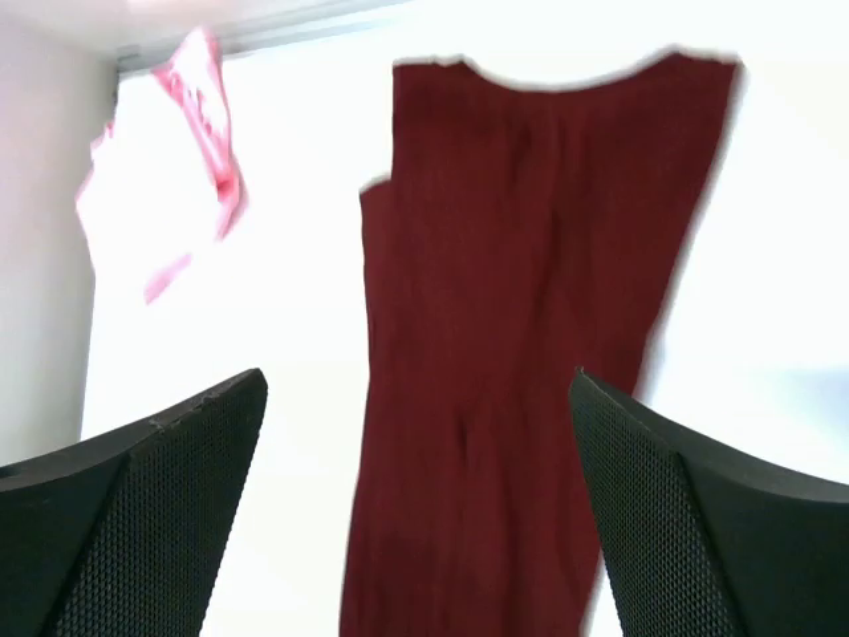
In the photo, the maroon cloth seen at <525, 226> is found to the right of the gripper.
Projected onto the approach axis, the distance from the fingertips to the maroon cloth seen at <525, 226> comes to 19.4 cm.
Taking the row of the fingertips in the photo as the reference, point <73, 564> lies below it.
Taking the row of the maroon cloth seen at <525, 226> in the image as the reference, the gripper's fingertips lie below it.
